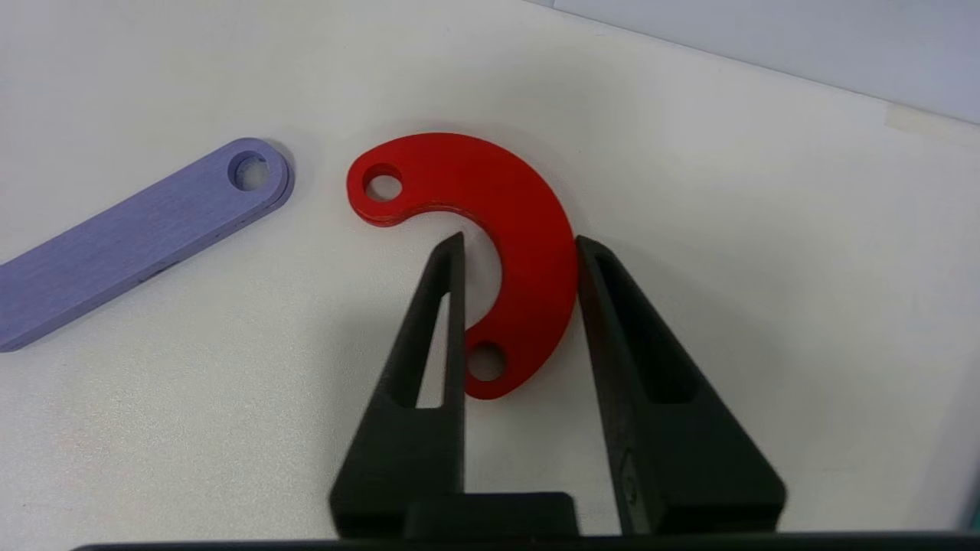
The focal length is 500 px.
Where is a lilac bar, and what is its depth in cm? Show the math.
Position in the image: (137, 236)
Endpoints: (117, 204), (155, 275)
Apparent span = √((155 - 117)² + (275 - 204)²) = 81 px
True span ≈ 2.0 cm
Depth = focal length × true span / apparent span = 500 × 2.0 / 81 = 12.3 cm
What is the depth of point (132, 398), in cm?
12.4
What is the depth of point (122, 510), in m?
0.120
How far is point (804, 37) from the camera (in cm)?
13.0
